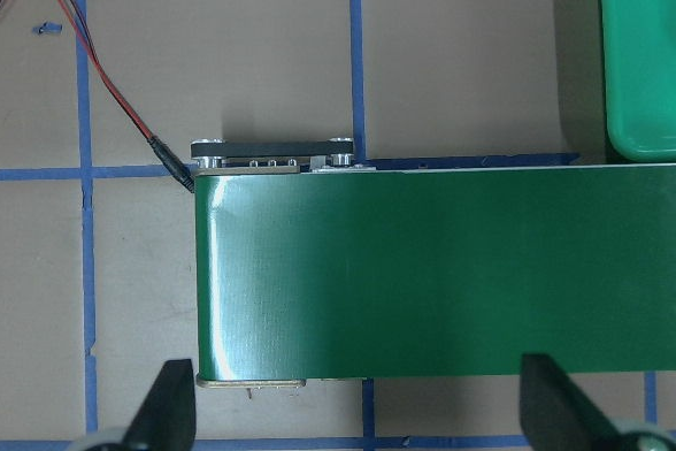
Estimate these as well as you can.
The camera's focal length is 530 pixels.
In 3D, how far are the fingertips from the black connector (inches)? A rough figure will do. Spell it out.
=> thirteen inches
